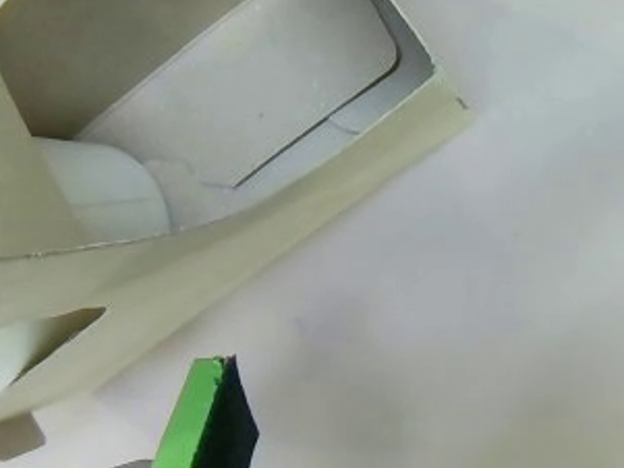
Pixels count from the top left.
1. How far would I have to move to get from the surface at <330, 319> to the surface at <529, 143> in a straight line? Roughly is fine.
Approximately 3 inches
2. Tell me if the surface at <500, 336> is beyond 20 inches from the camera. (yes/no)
No
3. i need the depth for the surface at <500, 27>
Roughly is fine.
Approximately 9 inches
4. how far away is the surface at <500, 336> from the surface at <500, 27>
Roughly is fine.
Approximately 4 inches
